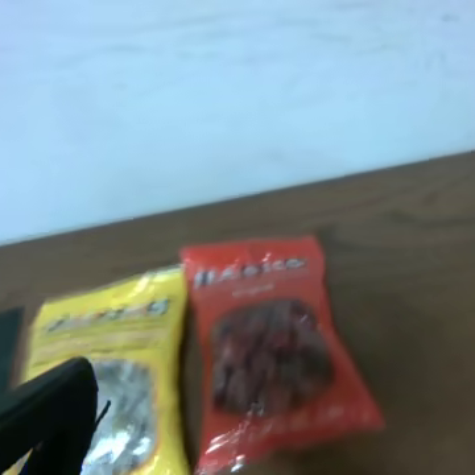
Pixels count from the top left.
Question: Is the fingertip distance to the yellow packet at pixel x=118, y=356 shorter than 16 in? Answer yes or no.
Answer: Yes

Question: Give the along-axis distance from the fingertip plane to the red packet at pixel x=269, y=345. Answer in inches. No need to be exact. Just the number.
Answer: 6

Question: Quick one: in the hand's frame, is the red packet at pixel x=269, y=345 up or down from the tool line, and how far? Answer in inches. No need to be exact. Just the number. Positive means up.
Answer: -4

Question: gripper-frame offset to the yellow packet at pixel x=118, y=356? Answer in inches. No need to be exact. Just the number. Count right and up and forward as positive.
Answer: (-5, -5, 6)

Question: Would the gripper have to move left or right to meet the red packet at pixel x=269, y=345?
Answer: left

